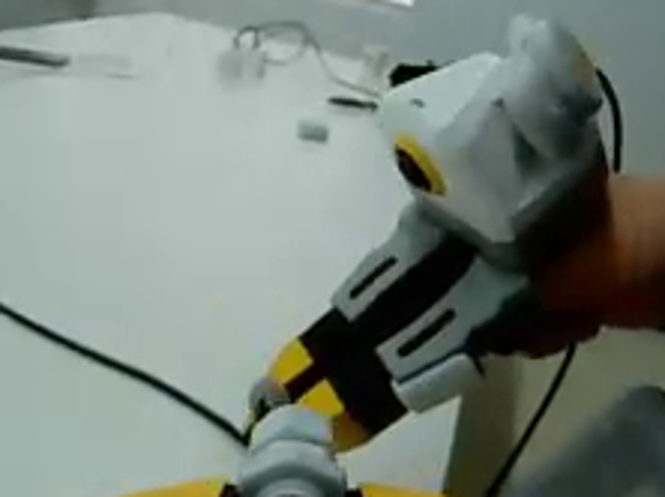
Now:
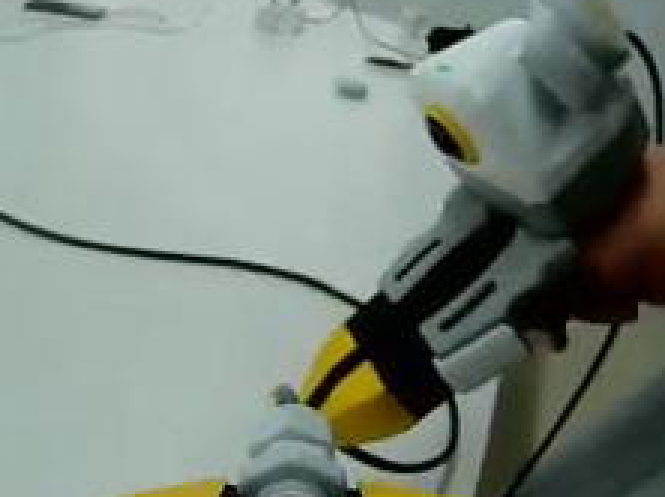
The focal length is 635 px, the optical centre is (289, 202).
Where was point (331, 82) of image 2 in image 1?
[292, 125]
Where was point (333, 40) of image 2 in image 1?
[296, 81]
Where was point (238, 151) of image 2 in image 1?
[198, 197]
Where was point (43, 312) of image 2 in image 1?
[6, 363]
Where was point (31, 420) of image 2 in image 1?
out of view
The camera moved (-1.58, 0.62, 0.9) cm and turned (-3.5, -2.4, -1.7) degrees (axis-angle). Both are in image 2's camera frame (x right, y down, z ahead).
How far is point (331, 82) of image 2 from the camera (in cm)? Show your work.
In image 1: (292, 125)
Lens distortion: small
Corrected for the turn = (292, 125) rotated by (3.5, 2.4, 1.7) degrees = (322, 86)
Parallax in x = 322 − 331 = -9 px, too small to triangulate
Estimated depth ≈ 112.5 cm
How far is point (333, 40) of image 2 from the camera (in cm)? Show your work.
In image 1: (296, 81)
Lens distortion: small
Corrected for the turn = (296, 81) rotated by (3.5, 2.4, 1.7) degrees = (327, 41)
Parallax in x = 327 − 333 = -6 px, too small to triangulate
Estimated depth ≈ 146.7 cm
